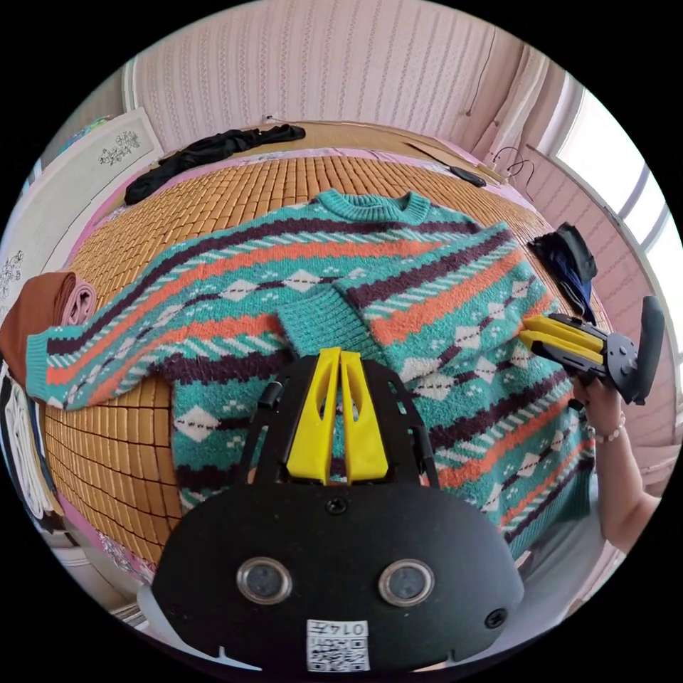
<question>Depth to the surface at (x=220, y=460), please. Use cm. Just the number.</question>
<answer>16</answer>
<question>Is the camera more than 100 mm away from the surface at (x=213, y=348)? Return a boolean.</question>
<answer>true</answer>
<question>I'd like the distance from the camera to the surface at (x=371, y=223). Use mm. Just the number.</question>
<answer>311</answer>
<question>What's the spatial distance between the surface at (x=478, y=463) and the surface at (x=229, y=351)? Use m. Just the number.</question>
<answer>0.30</answer>
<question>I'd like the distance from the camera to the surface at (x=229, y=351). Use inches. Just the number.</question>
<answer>8</answer>
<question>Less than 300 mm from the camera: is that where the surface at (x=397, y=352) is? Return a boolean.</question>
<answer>true</answer>
